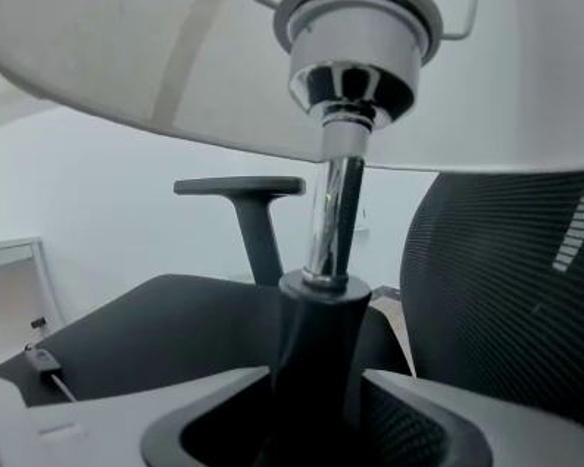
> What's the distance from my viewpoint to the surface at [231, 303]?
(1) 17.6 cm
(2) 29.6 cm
2
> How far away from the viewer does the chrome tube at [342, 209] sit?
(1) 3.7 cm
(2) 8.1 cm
2
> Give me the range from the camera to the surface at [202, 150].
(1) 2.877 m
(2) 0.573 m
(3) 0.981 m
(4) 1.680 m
3
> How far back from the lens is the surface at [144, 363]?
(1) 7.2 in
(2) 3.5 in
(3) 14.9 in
1
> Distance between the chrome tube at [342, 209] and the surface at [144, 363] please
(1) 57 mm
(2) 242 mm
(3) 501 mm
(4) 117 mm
2
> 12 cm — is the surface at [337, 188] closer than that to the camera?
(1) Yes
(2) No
1
